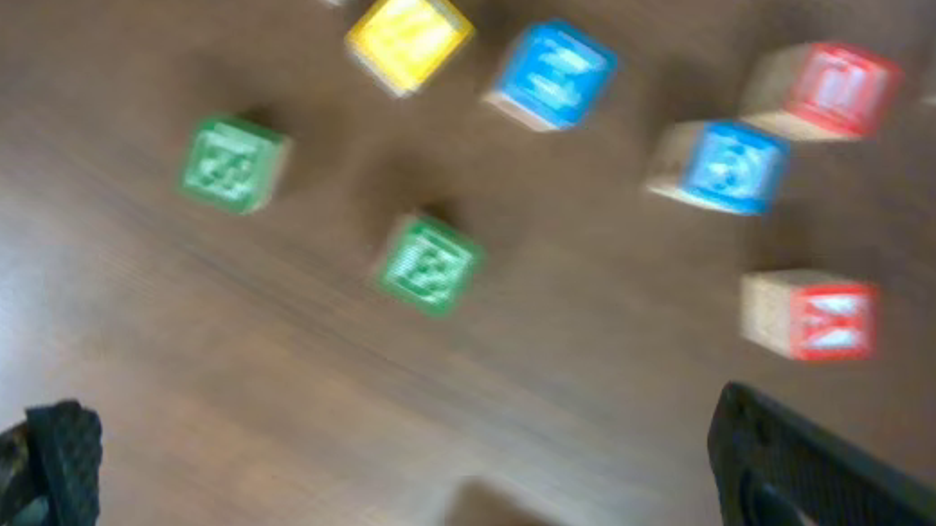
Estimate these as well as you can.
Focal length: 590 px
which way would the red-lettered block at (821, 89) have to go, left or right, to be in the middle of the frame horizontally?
left
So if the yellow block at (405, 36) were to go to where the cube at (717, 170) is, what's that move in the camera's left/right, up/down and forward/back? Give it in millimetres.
122 to the right / 49 down / 8 forward
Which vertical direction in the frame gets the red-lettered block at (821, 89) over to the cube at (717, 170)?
down
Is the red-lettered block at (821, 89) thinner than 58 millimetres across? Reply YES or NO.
YES
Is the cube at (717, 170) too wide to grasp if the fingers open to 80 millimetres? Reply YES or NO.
NO
